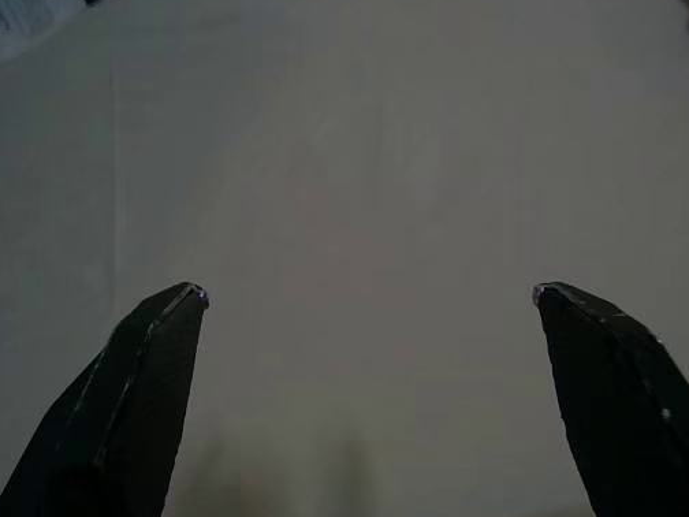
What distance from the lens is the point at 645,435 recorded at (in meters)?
0.074

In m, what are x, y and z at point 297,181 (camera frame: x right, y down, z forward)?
(-0.038, -0.062, 0.445)

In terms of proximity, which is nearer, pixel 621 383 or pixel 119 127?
pixel 621 383

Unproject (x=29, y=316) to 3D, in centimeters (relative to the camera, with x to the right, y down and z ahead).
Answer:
(-26.1, 4.8, 45.4)

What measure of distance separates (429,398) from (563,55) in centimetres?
30.1

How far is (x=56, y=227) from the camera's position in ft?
1.654

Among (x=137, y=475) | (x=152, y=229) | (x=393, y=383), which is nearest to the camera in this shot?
(x=137, y=475)

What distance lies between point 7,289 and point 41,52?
0.397 meters

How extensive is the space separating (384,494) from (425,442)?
36 millimetres

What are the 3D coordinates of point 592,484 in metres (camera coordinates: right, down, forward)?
(0.038, 0.035, 0.087)

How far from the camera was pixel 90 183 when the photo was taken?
1.719 ft

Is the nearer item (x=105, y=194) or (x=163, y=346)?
(x=163, y=346)

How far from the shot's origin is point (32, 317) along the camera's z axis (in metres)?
0.452

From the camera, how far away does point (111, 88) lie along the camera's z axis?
0.614 metres

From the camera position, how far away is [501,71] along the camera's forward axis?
0.453 metres

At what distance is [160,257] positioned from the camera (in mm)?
444

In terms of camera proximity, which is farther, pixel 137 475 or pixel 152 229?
pixel 152 229

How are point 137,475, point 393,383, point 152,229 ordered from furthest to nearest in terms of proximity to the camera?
point 152,229 > point 393,383 > point 137,475

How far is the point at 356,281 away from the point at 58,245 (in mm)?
287

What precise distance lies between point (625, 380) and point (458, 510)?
0.821 feet

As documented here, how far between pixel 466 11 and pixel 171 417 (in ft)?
1.676

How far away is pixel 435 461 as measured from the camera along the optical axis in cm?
31.3

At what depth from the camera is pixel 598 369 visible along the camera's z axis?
8.6 centimetres
